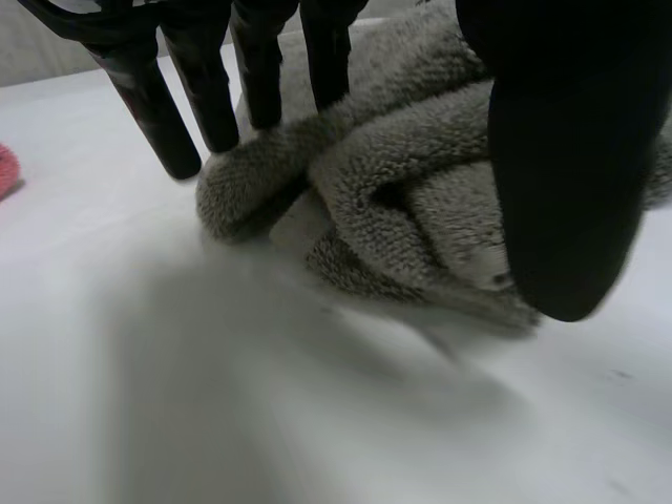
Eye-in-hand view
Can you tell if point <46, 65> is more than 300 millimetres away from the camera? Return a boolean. True
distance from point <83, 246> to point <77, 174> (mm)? Roughly 96 millimetres
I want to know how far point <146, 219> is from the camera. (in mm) Roughly 236 millimetres
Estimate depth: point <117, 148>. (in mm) Roughly 319 millimetres
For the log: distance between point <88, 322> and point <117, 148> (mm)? Roughly 190 millimetres
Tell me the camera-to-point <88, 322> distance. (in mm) Roughly 180 millimetres
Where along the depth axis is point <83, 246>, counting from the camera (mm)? Roughly 217 millimetres
